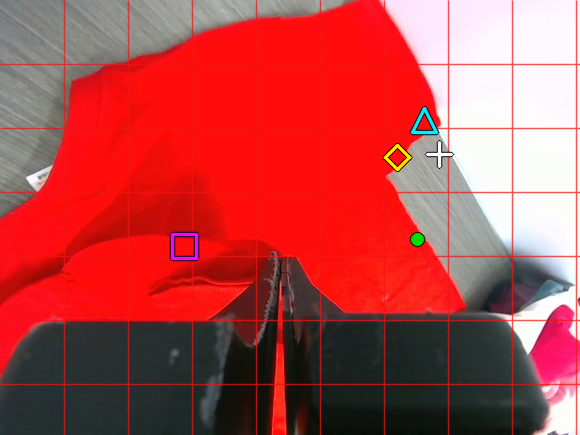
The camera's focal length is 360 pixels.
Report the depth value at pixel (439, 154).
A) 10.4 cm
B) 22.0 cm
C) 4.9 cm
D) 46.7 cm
D
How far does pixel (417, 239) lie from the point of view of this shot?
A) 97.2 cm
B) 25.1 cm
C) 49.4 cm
C
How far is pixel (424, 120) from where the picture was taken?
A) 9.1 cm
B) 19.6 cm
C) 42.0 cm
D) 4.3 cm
C
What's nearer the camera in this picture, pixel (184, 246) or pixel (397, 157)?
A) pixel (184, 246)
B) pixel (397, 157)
A
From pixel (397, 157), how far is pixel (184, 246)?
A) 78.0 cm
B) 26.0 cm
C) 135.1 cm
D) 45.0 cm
B
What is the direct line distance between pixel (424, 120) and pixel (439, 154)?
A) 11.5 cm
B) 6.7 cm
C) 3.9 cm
B
